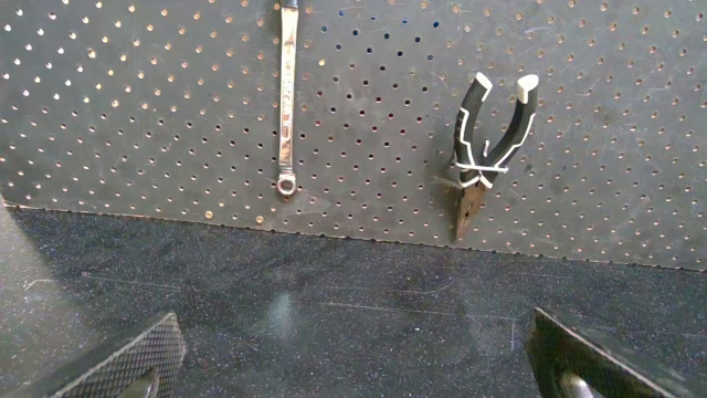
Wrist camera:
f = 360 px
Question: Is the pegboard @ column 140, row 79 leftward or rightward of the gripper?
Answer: left

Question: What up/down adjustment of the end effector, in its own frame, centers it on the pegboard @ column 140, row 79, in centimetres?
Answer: 2.9 up

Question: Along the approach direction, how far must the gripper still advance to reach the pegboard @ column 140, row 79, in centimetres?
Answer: 24.6

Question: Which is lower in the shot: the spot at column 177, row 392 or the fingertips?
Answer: the spot at column 177, row 392

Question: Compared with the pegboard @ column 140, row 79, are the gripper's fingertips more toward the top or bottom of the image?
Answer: bottom

